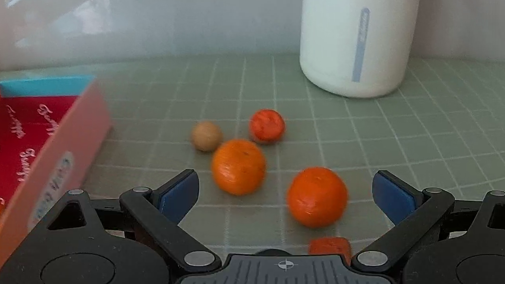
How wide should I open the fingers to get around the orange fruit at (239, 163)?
~0.037 m
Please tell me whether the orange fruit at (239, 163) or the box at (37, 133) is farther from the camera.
the box
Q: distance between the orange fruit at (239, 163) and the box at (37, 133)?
~0.244 m
